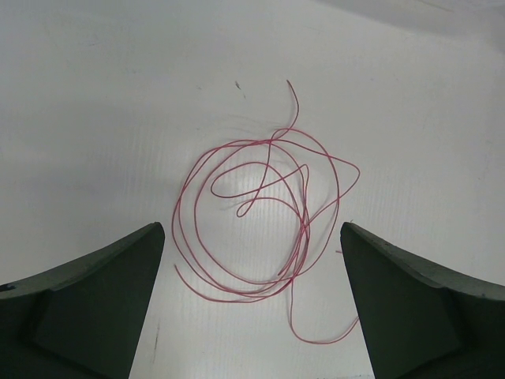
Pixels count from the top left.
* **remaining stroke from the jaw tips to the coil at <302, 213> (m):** 0.09
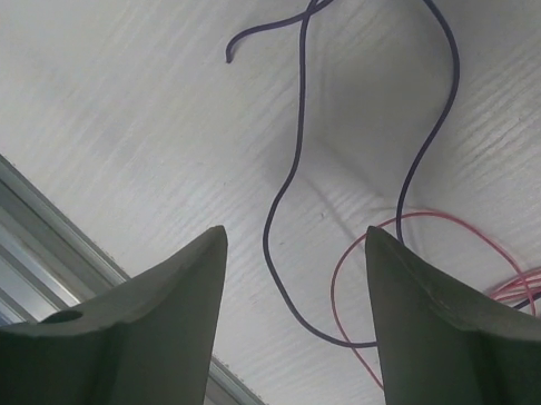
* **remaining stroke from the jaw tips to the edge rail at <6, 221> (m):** 0.05
